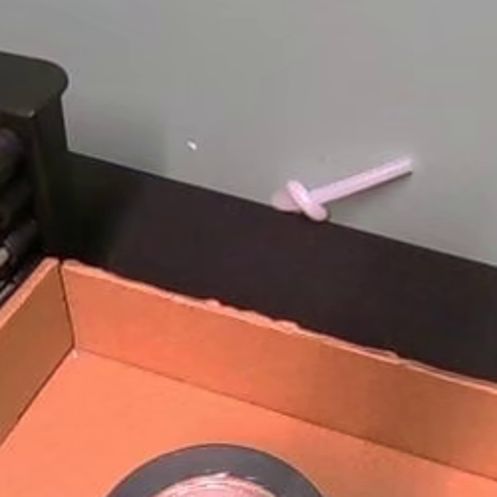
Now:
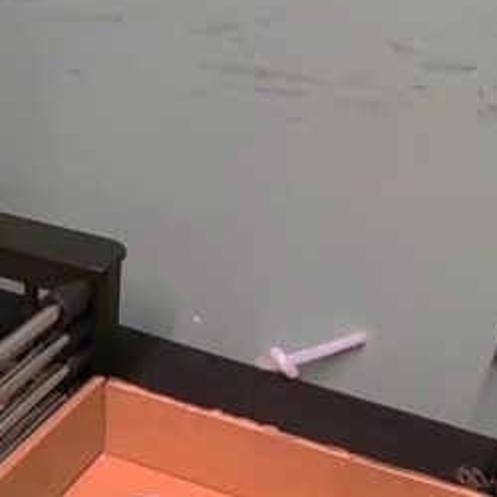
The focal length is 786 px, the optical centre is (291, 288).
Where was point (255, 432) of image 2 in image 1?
[268, 330]
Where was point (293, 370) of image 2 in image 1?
[319, 211]
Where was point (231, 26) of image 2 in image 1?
out of view
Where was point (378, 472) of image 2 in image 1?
[438, 380]
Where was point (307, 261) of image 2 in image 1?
[329, 66]
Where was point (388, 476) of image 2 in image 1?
[452, 385]
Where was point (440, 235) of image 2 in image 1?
out of view
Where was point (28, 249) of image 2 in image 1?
out of view
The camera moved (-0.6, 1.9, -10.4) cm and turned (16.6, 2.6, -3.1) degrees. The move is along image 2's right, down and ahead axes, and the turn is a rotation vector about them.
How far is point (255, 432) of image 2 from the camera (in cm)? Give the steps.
In image 1: (268, 330)
Lens distortion: small
Without the rotation = (268, 330) rotated by (-16.6, -2.6, 3.1) degrees = (221, 567)
Disparity in y = 567 - 432 = 135 px
Pixels from centre = 567 - 288 = 279 px
Depth = (focal length * move down - pixels from centre * move ahead) / disparity = (786 * 1.9 - 279 * (-10.4)) / 135 = (1493.4 - (-2901.6)) / 135 = 4395 / 135 = 32.6 cm
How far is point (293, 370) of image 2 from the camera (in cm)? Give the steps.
In image 1: (319, 211)
Lens distortion: small
Without the rotation = (319, 211) rotated by (-16.6, -2.6, 3.1) degrees = (281, 441)
Disparity in y = 441 - 370 = 71 px
Pixels from centre = 441 - 288 = 153 px
Depth = (focal length * move down - pixels from centre * move ahead) / disparity = (786 * 1.9 - 153 * (-10.4)) / 71 = (1493.4 - (-1591.2)) / 71 = 3084.6 / 71 = 43.4 cm
